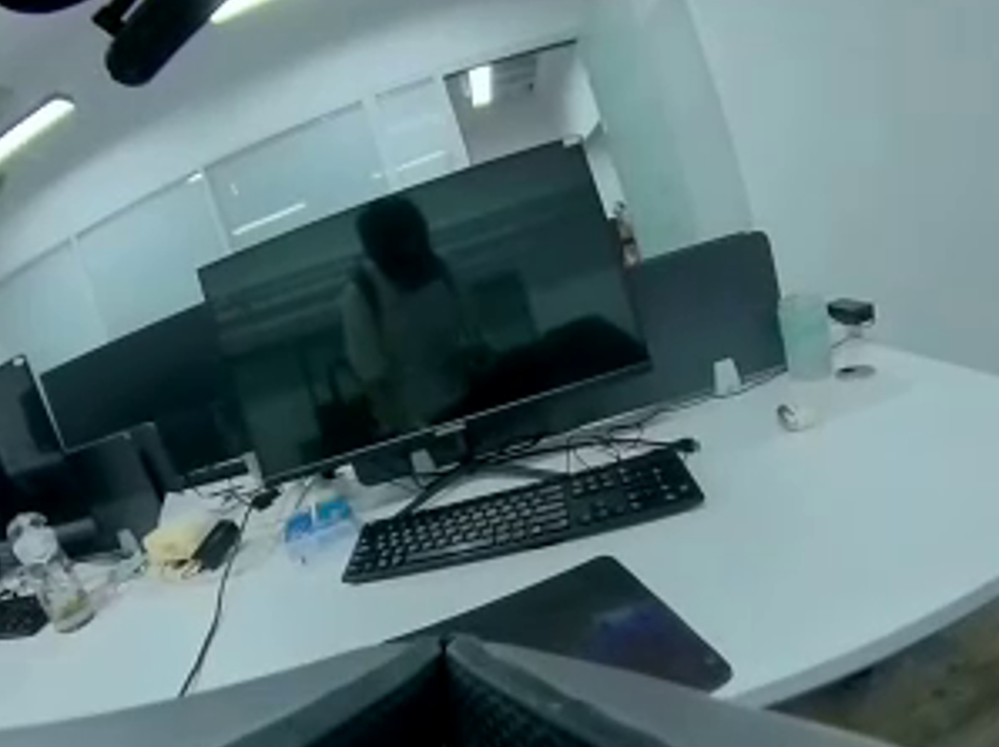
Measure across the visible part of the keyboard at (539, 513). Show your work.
Actual size ≈ 43.4 cm
Edge pixels: (346, 563), (691, 475)
Size in pixels = √((691 − 346)² + (563 − 475)²) = 356 px
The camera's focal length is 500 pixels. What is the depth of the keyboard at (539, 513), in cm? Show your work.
Depth = focal length × actual size / size in pixels = 500 × 43.4 / 356 = 61.0 cm
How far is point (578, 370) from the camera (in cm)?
70.5
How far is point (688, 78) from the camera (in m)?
2.036
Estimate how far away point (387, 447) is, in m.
0.739
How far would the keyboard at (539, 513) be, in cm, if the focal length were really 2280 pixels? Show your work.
Depth = focal length × actual size / size in pixels = 2280 × 43.4 / 356 = 278.0 cm
